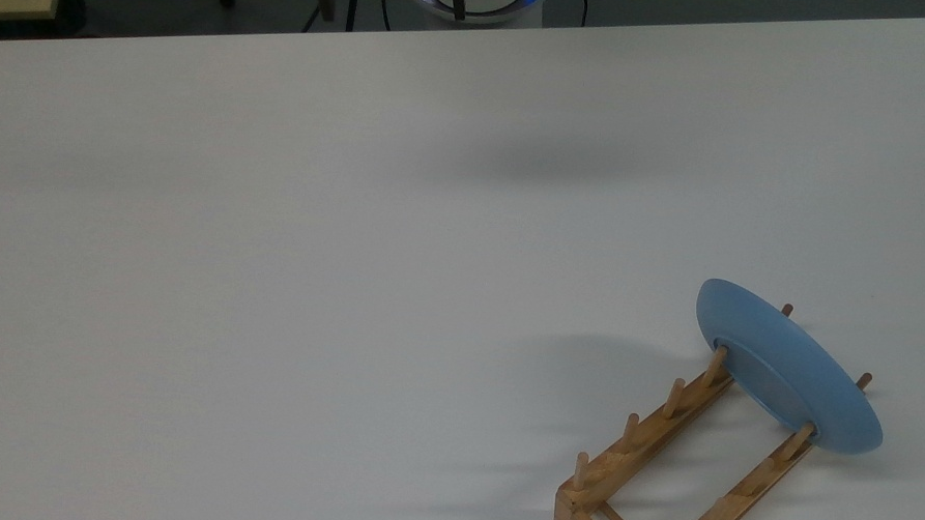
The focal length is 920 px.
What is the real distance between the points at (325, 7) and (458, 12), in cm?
9.2
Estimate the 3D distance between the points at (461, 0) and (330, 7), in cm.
9.4
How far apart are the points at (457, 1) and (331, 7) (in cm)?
9.1
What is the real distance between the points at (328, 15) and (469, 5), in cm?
9.9
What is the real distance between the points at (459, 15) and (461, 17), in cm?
0.3
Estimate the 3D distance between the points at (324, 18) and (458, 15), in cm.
9.4
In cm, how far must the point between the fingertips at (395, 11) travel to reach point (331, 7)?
4.4
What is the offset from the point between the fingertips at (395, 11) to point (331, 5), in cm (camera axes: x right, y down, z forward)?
-4.3, -0.2, -0.7
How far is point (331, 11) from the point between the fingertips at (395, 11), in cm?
4.4
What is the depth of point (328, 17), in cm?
65.0
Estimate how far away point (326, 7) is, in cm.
64.3
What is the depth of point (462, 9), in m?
0.647
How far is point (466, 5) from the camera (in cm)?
64.8
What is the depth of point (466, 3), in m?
0.647
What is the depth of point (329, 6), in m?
0.647
